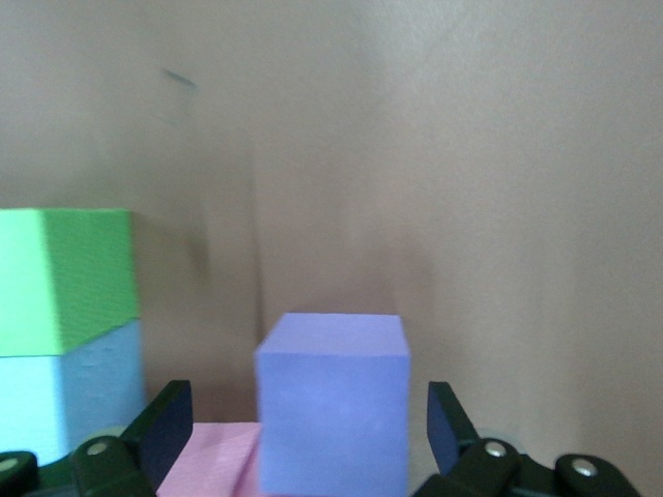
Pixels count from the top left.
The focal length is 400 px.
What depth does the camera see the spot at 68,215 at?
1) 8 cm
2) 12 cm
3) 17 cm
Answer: 3
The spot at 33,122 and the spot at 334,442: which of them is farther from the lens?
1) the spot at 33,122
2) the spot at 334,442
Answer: 1
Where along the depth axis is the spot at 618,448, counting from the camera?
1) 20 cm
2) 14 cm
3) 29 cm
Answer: 1
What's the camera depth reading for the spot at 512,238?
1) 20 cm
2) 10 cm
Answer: 1
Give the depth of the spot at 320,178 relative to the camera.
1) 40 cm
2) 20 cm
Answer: 2
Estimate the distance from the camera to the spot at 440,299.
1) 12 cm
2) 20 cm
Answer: 2
